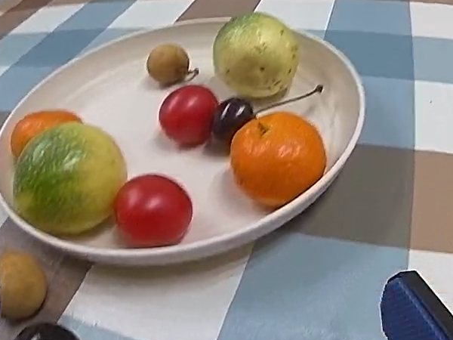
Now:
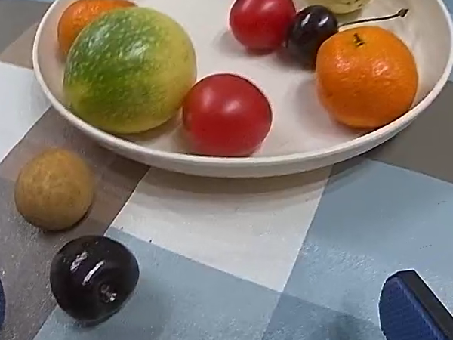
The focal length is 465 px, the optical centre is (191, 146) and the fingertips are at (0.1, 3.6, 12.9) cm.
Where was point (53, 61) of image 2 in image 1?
[8, 173]
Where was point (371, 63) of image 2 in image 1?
[275, 148]
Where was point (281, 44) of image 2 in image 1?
[208, 136]
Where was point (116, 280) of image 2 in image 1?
out of view
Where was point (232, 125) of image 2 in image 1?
[156, 219]
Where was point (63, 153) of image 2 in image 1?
[18, 254]
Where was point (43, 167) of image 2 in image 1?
[0, 267]
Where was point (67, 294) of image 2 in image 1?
out of view
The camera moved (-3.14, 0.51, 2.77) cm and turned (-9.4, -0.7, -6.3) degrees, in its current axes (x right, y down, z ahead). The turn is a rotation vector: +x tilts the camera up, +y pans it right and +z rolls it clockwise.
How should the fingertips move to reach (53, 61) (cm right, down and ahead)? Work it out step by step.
Match in image 1: (8, 173)
Lens distortion: too large to triangulate
Estimated depth ≈ 23.2 cm
Right of the camera ≈ -7.2 cm
Down from the camera ≈ -4.5 cm
From the fingertips = (right, down, depth) − fingertips = (-7.2, -4.5, 23.2) − (0.1, 3.6, 12.9) = (-7.3, -8.1, 10.3) cm
If I closed now, would that point be between the fingertips? no
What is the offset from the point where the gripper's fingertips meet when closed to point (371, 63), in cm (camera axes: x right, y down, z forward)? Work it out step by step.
Match in image 1: (275, 148)
Lens distortion: too large to triangulate
Estimated depth ≈ 17.7 cm
Right of the camera ≈ 7.4 cm
Down from the camera ≈ -3.4 cm
From the fingertips = (right, down, depth) − fingertips = (7.4, -3.4, 17.7) − (0.1, 3.6, 12.9) = (7.3, -7.0, 4.8) cm
If I closed now, would that point be between the fingertips? no
